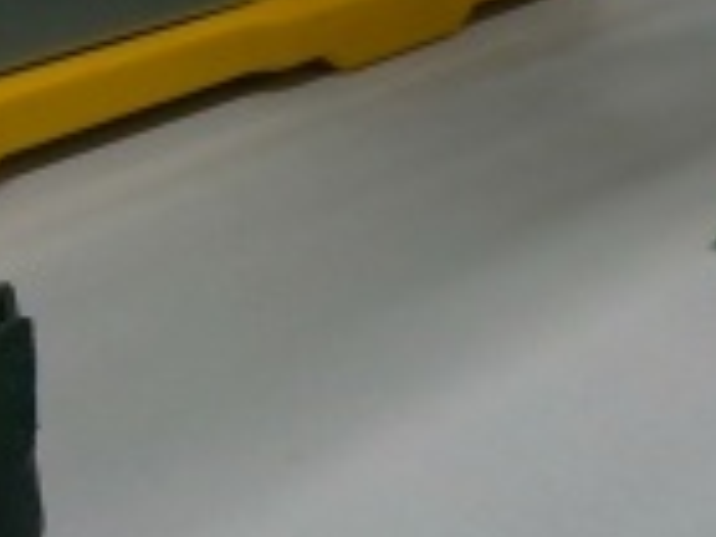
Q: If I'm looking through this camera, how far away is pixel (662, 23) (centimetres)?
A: 38.8 cm
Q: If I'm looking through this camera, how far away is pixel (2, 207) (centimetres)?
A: 28.4 cm
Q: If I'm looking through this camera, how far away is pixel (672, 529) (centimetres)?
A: 19.6 cm
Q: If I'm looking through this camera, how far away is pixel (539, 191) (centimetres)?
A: 29.3 cm
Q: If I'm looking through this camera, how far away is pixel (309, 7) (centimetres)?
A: 33.1 cm
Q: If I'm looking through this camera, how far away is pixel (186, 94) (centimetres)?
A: 31.7 cm
